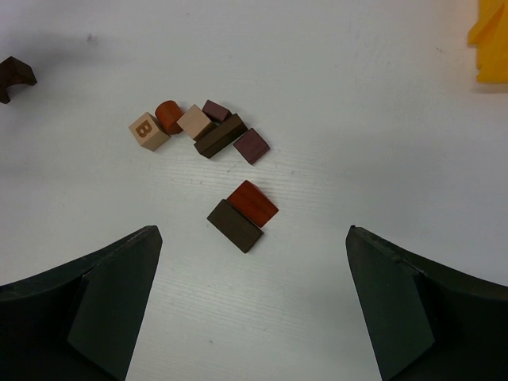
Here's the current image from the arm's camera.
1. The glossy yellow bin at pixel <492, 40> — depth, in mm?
Around 286 mm.
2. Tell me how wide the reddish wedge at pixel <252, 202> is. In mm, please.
31 mm
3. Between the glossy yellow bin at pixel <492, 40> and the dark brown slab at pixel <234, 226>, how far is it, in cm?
roughly 30.5 cm
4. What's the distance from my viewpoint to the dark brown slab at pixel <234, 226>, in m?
Its depth is about 0.343 m.
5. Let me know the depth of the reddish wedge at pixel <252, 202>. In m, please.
It's roughly 0.334 m from the lens.
